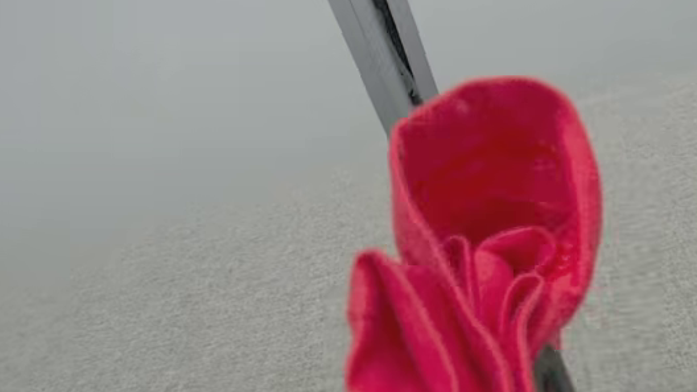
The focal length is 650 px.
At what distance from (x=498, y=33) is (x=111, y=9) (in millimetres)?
348

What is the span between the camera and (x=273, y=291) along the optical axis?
28.4cm

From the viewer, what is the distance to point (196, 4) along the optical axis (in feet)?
2.152

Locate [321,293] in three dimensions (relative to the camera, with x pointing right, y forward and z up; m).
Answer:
(-0.011, 0.270, -0.039)

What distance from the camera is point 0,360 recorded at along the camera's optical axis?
1.073 ft

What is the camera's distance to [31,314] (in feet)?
1.189

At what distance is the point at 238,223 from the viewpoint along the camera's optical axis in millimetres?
369

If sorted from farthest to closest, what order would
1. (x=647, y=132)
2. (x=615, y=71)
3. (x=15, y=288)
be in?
(x=615, y=71)
(x=15, y=288)
(x=647, y=132)

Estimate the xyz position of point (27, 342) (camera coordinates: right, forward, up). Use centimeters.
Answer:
(-14.8, 33.4, -7.0)

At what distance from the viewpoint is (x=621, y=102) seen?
337 mm

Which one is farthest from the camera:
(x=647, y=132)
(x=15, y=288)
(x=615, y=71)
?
(x=615, y=71)

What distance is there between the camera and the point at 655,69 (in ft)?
2.027

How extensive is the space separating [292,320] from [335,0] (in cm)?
44.0

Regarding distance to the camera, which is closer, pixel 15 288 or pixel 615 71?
pixel 15 288

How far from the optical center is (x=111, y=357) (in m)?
0.291

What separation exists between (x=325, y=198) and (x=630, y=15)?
1.328 ft

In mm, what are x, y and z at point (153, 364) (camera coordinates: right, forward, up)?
(-76, 272, -67)

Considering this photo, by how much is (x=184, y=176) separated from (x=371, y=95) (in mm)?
217

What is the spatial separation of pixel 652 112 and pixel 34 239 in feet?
2.302

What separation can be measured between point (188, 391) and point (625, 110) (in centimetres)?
24.4

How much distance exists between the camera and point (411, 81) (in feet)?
2.231
